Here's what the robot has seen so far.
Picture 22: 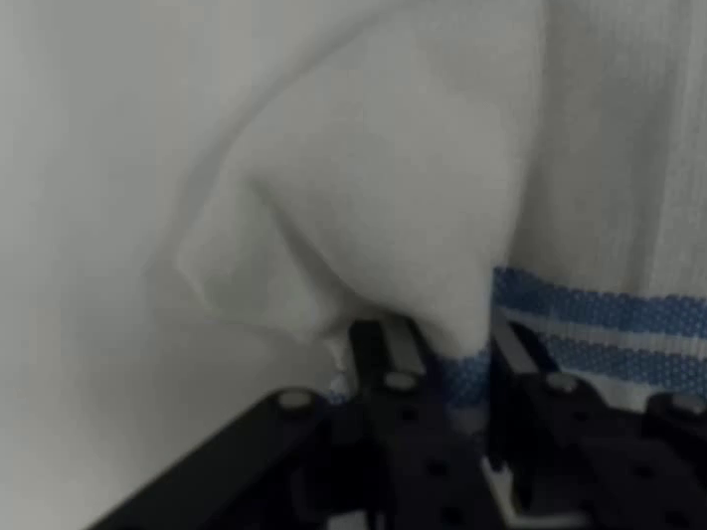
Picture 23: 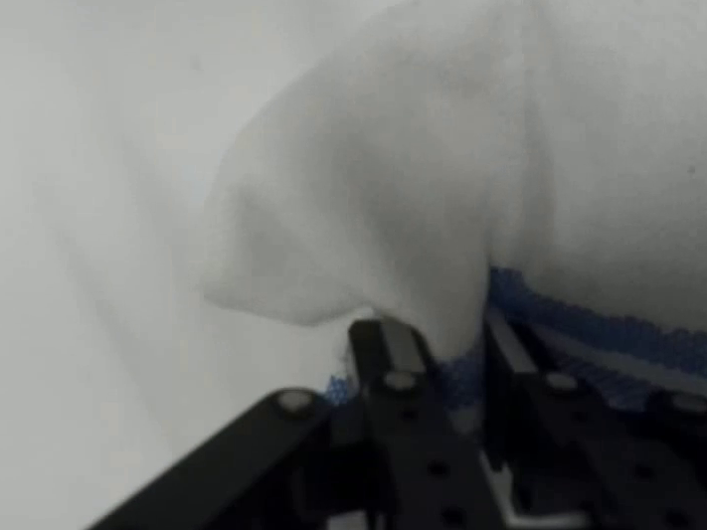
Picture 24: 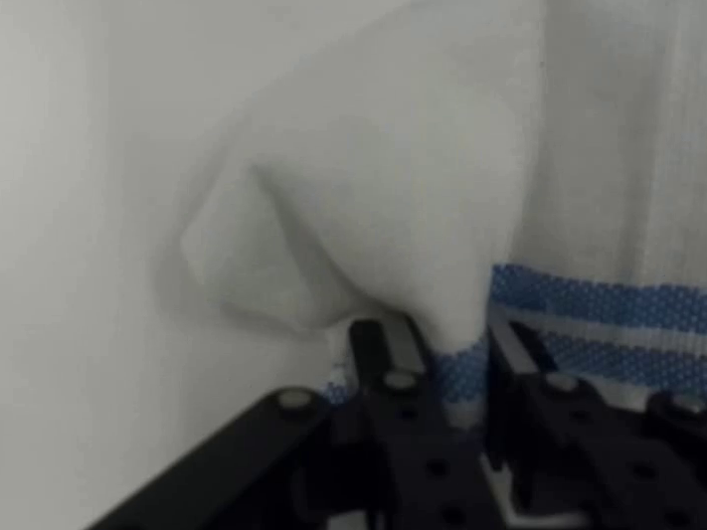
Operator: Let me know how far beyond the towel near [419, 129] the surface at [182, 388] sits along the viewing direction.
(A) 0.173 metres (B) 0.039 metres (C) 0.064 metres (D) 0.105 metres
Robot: B
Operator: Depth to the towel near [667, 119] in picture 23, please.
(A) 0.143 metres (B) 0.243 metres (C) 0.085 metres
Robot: A
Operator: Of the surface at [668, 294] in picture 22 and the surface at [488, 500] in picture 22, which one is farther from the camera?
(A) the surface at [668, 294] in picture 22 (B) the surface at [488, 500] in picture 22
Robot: A
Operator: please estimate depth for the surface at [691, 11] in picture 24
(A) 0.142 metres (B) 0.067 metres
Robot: A
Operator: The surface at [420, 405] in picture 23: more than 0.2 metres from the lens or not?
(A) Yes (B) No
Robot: B
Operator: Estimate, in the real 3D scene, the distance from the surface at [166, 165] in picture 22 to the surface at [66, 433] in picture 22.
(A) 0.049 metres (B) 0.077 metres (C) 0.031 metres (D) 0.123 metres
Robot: B
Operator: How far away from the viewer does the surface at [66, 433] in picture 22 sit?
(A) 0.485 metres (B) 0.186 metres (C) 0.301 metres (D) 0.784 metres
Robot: B
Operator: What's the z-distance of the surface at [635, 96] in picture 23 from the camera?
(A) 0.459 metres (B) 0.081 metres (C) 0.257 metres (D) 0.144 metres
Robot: D
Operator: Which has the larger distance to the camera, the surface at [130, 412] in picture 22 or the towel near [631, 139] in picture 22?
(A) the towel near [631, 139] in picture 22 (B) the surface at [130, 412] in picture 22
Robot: B
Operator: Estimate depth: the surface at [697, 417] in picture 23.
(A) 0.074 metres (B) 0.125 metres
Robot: B
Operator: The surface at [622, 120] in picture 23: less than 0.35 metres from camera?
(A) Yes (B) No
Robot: A
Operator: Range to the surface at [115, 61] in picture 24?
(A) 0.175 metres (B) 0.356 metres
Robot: A
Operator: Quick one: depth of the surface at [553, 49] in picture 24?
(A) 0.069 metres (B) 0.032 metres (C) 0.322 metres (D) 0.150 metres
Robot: D
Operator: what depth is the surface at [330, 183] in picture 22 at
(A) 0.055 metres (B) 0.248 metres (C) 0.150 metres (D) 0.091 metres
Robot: C
